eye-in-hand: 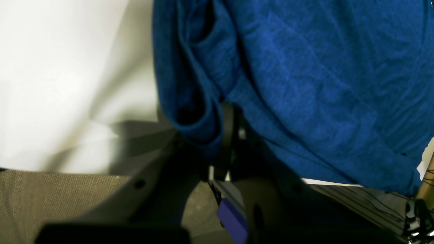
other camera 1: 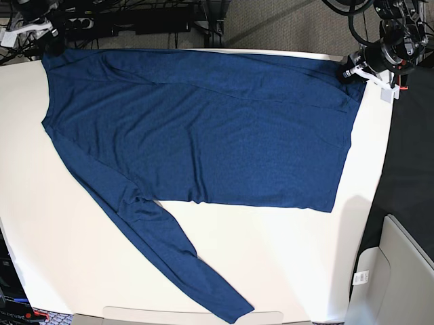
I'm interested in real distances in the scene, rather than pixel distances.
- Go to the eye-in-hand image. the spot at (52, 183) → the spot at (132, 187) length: 96.8 cm
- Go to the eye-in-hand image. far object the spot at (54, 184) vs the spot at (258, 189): the spot at (54, 184)
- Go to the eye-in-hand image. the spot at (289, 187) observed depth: 6.3 cm
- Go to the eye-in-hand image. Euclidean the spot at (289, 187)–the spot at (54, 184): 100.4 cm
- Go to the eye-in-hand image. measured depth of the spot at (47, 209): 75.7 cm
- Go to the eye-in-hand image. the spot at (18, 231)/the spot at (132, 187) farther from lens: the spot at (18, 231)
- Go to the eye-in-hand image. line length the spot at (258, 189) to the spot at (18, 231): 114.5 cm
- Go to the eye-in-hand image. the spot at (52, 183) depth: 73.7 cm
